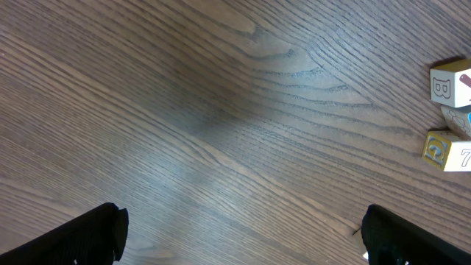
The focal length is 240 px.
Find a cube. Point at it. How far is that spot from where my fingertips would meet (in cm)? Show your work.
Where the fingertips would meet: pixel (234, 217), depth ≈ 9.5 cm
Cube: pixel (450, 76), depth ≈ 19.2 cm
Ahead = object depth - fingertip depth = 19.2 - 9.5 = 9.7 cm
Right of the fingertips ≈ 17.5 cm
Down from the fingertips ≈ -8.0 cm
Distance = √(ahead² + right² + down²) = √(9.7² + 17.5² + (-8.0)²) = 21.5 cm
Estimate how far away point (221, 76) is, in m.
0.23
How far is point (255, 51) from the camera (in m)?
0.22
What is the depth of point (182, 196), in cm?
27.6
